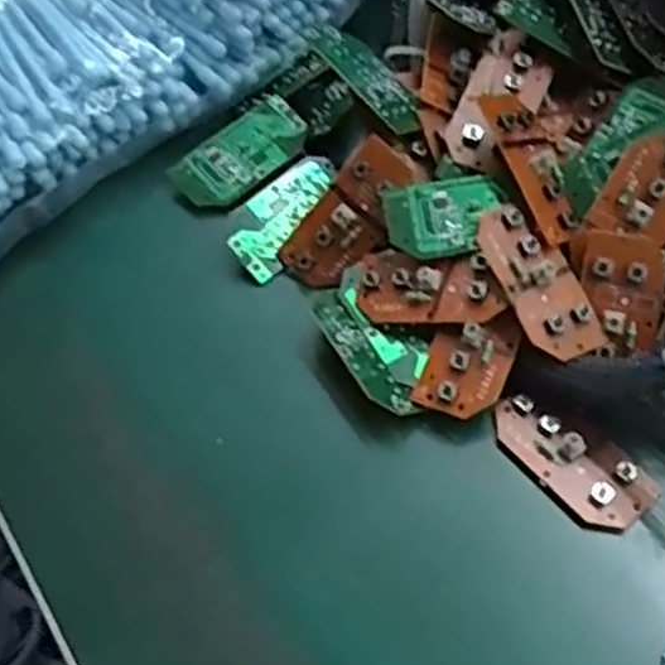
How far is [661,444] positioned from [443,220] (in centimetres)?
11.3

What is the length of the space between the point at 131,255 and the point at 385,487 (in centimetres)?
14.4

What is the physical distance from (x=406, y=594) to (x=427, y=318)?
0.098 meters

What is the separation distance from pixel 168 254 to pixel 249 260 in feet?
0.114

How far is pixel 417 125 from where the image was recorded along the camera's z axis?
13.93 inches

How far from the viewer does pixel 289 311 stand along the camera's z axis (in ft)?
1.155

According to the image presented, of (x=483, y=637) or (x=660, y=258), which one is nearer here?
(x=483, y=637)

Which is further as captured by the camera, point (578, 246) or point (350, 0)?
point (350, 0)

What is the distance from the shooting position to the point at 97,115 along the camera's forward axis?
0.378m

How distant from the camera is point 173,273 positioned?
0.362 meters

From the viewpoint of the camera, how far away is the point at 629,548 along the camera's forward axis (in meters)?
0.285

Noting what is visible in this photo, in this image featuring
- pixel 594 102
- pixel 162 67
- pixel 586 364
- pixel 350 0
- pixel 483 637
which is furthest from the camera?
pixel 350 0

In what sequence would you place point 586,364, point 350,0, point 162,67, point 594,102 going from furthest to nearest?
point 350,0
point 162,67
point 594,102
point 586,364

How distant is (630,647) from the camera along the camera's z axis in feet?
0.875

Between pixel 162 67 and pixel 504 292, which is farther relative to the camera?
pixel 162 67

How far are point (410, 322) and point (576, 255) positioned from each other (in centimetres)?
6.5

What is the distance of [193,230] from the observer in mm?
374

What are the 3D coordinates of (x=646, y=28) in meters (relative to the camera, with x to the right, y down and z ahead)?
(0.123, -0.119, 0.339)

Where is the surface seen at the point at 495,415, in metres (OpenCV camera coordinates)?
(0.058, 0.030, 0.311)

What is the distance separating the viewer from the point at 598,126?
0.337m

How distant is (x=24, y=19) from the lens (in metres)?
0.392

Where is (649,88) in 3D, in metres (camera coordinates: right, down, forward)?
(0.123, -0.095, 0.335)
